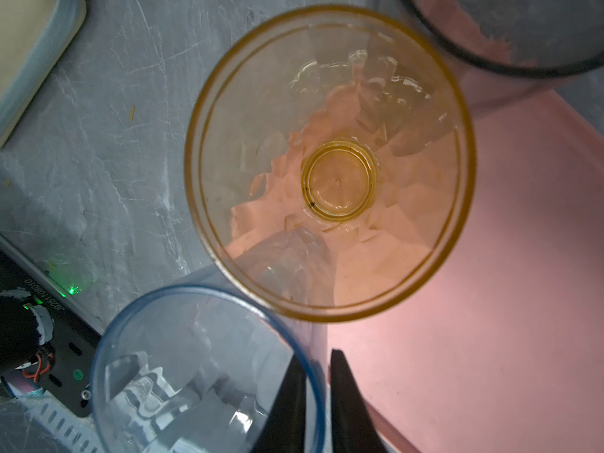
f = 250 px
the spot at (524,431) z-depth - 21 centimeters
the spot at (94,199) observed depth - 24 centimeters
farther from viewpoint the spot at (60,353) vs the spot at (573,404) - the spot at (60,353)
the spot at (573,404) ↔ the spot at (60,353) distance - 46 centimeters
